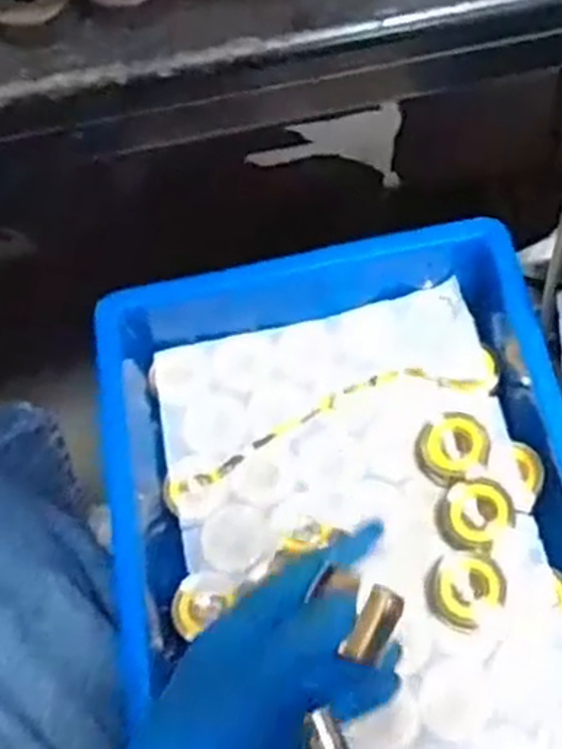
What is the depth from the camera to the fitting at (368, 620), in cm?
40.1
